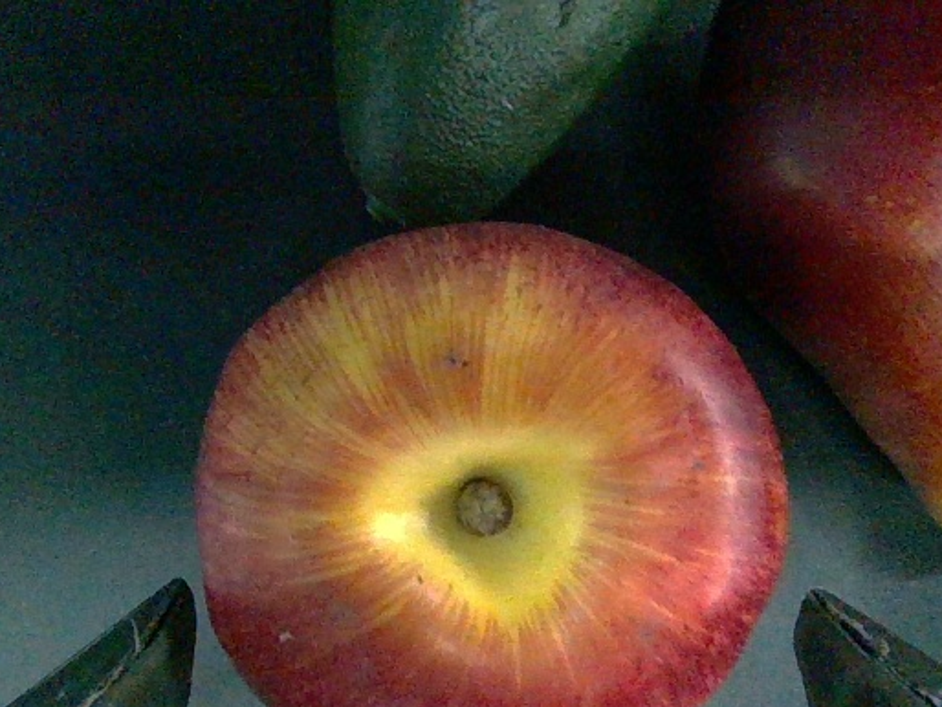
Hey, is the dark green oval fruit @ <471, 92> at most 5 in away from the gripper's fingertips if you measure in a straight line? Yes or no? Answer: yes
Which way must the elongated red fruit @ <893, 240> move, left or right in the image, to line up with the gripper? Answer: left
Do the gripper's fingertips sit within 2 in of the round red apple, measured in a straight line? Yes or no? Answer: yes
Up or down in the image: which way must the dark green oval fruit @ <471, 92> move to reach the elongated red fruit @ <893, 240>? Answer: down
